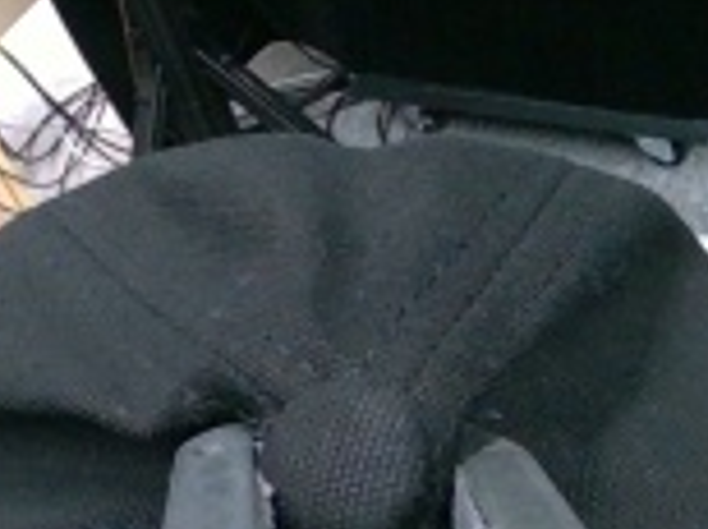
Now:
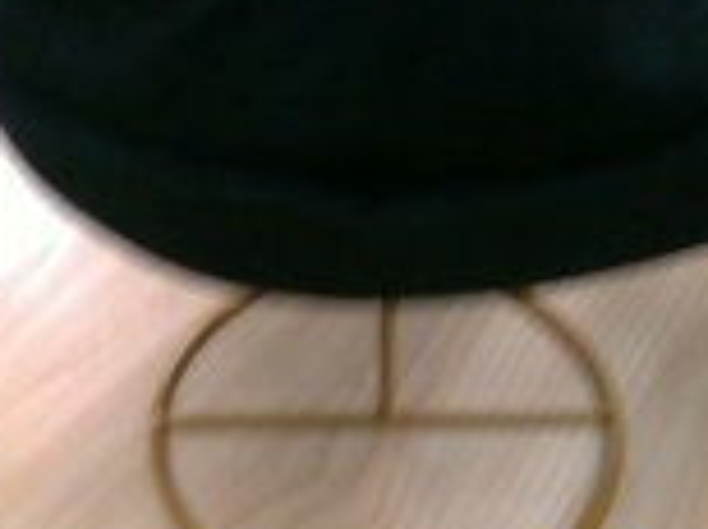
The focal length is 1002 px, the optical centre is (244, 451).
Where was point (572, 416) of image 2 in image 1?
out of view
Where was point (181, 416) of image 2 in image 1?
out of view
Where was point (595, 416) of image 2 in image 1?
out of view
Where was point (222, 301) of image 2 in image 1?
out of view
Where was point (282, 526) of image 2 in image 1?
out of view
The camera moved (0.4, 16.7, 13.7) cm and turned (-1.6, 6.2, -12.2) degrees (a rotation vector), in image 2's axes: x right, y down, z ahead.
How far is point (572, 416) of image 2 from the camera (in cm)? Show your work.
Same point in image 1: out of view, so can't triangulate
Depth: about 33.4 cm
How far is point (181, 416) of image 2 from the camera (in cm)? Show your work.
Same point in image 1: out of view, so can't triangulate
Depth: about 35.2 cm
